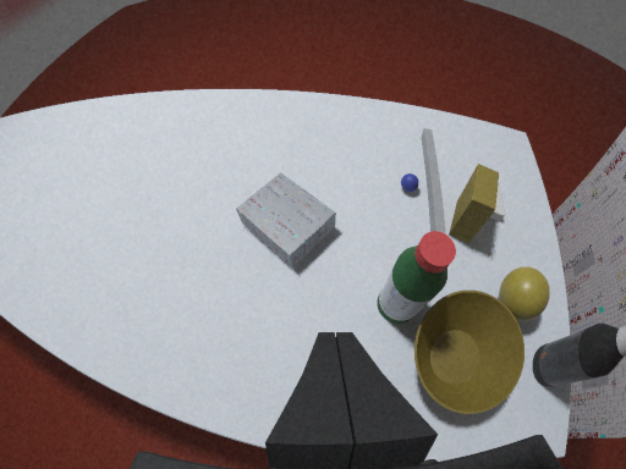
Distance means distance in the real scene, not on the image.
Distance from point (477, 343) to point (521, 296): 8 cm
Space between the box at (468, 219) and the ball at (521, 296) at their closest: 7 cm
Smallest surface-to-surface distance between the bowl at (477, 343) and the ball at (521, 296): 2 cm
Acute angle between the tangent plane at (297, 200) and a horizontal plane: 0 deg
